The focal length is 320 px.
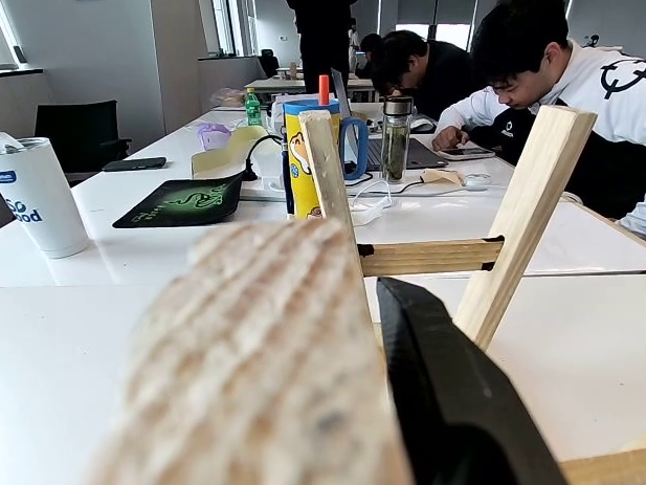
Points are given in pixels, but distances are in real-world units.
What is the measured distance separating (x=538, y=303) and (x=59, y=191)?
0.685 m

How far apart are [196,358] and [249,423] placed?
0.026 metres

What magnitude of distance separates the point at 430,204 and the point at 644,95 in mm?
528

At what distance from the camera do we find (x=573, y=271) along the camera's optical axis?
0.430 metres

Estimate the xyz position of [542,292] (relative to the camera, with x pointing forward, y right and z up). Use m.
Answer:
(0.394, 0.279, -0.064)

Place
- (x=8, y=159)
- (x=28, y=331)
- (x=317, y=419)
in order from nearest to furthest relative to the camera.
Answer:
1. (x=317, y=419)
2. (x=28, y=331)
3. (x=8, y=159)

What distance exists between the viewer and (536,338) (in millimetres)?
329

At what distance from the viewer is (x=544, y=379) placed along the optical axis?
11.17 inches

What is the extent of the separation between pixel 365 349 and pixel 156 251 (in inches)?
20.99

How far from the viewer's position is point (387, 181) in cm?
77.2

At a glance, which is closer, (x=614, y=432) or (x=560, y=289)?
(x=614, y=432)

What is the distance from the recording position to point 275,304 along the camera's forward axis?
91 mm

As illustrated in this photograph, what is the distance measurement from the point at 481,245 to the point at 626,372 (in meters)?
0.224

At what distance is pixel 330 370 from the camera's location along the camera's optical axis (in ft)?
0.225

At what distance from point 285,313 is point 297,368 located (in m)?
0.019

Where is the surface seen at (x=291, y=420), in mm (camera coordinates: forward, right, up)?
(60, -6, -35)

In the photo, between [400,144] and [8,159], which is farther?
[400,144]

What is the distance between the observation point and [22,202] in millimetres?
464

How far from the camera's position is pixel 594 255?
0.462 m

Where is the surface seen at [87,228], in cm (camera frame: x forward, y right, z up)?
(61.2, -44.2, 2.4)

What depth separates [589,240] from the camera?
1.637 ft

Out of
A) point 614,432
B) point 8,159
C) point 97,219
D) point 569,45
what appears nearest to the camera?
point 614,432

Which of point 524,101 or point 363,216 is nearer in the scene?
point 363,216
